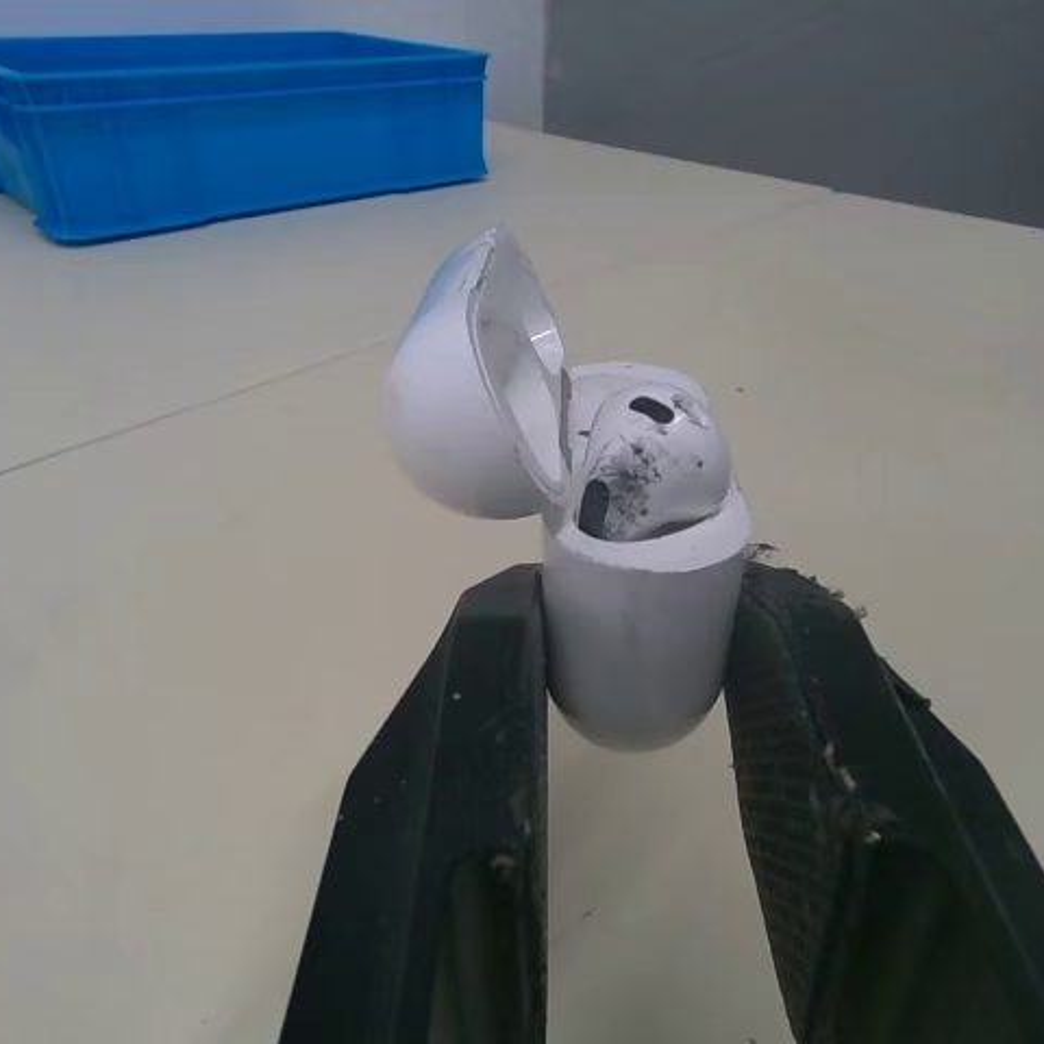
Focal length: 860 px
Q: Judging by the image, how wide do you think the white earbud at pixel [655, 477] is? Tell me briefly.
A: Looks like 0.013 metres.
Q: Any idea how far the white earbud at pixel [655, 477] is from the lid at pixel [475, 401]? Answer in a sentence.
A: I get 0.017 metres.
